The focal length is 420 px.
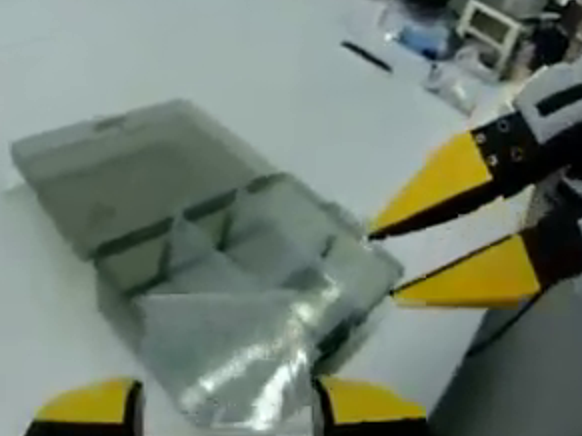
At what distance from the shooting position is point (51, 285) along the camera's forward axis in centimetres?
22.7

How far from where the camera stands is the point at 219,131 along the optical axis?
34.1 centimetres

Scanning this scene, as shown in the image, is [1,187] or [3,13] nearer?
[1,187]

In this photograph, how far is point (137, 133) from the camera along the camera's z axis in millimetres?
316

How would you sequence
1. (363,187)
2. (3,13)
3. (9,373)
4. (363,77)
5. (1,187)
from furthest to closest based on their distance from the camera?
(363,77) → (3,13) → (363,187) → (1,187) → (9,373)

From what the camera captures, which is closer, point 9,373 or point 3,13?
point 9,373

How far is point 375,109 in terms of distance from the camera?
59.7 centimetres

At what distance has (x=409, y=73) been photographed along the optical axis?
819mm

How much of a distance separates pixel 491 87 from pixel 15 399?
1.193 meters

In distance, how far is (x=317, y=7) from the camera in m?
1.035

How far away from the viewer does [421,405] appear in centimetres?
25.9

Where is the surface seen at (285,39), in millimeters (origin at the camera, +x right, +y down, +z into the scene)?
(-3, -316, 711)

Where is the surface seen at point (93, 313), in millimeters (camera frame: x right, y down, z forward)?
(-114, 57, 226)

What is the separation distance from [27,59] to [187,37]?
251 mm

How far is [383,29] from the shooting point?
41.65 inches

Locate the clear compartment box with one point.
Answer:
(203, 245)

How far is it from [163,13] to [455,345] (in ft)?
2.137

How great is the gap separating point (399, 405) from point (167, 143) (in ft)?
0.912
